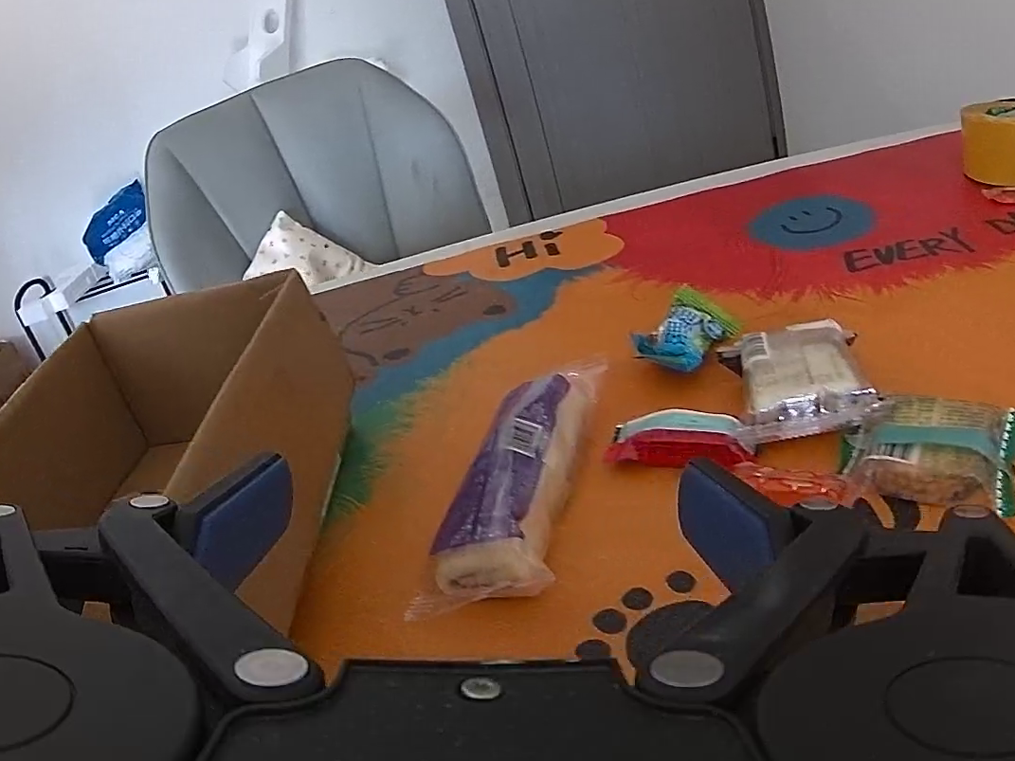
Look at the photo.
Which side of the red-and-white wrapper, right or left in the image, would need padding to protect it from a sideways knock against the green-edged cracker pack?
Right.
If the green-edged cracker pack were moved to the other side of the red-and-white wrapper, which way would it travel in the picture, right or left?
Left.
